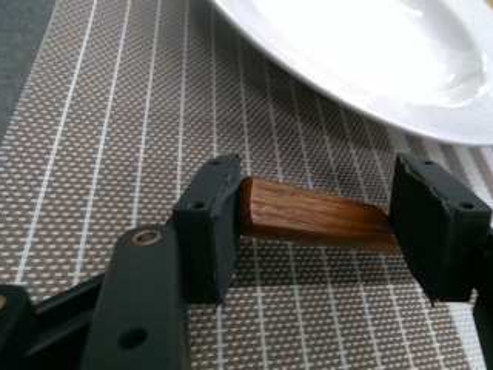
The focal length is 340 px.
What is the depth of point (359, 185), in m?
0.147
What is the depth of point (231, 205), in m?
0.087
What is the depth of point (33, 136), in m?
0.105
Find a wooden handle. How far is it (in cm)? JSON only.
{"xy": [287, 211], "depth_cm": 9.3}
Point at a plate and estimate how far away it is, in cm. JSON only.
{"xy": [421, 62], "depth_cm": 21.2}
